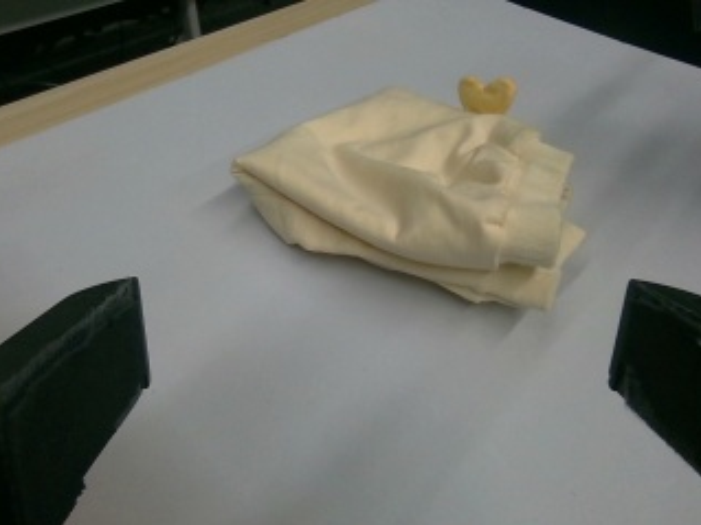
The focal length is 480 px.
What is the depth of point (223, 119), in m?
0.405
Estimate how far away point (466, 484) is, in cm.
21.8
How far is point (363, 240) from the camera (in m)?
0.277
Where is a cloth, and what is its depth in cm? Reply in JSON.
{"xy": [409, 183], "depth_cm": 26.8}
